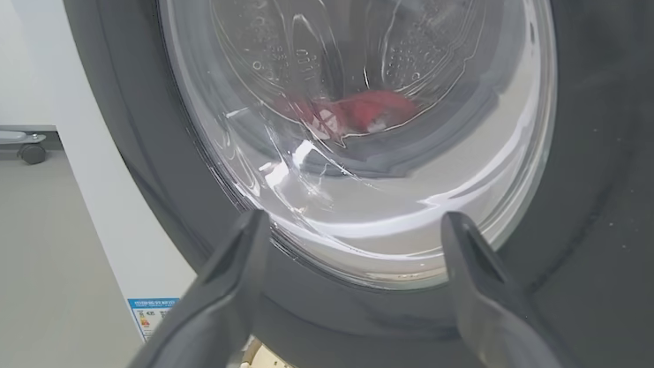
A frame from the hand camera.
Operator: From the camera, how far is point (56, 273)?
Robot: 77.0 cm or so.
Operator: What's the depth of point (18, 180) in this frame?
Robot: About 100.5 cm from the camera.
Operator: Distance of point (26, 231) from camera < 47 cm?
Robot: No.
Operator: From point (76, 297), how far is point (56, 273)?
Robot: Looks like 8.4 cm.
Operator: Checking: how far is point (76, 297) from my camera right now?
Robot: Around 72.1 cm.
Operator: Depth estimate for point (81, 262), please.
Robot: 78.9 cm from the camera.
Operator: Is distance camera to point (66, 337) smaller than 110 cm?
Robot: Yes.
